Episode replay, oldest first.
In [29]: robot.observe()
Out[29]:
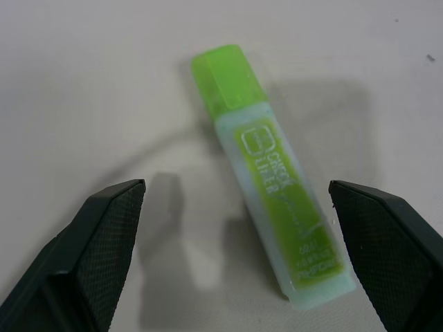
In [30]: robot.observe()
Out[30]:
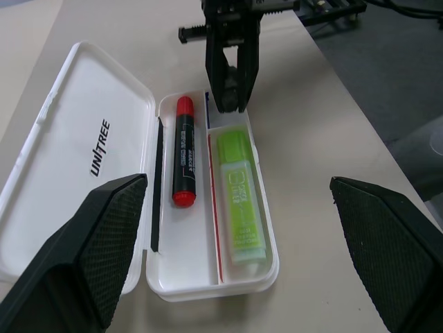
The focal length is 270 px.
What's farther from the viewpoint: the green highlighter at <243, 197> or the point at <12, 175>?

I'd go with the green highlighter at <243, 197>.

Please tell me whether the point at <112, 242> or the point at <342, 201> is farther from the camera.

The point at <342, 201> is more distant.

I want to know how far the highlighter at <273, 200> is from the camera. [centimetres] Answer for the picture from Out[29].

Maybe 9.8 centimetres.

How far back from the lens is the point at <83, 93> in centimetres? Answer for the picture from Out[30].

It's roughly 18.1 centimetres from the lens.

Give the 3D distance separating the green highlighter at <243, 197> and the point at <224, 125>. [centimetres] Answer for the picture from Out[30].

Best guess: 8.4 centimetres.

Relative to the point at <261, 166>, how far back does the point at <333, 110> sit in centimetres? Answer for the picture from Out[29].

By about 2.6 centimetres.

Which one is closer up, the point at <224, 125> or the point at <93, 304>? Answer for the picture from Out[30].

The point at <93, 304> is closer.

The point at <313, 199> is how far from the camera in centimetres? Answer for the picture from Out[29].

That's 9.9 centimetres.

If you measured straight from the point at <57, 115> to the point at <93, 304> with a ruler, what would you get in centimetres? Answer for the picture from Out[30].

About 12.7 centimetres apart.

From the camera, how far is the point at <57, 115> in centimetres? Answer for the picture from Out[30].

Somewhere near 15.4 centimetres.

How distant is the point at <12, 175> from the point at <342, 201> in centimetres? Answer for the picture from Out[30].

Estimated: 14.0 centimetres.

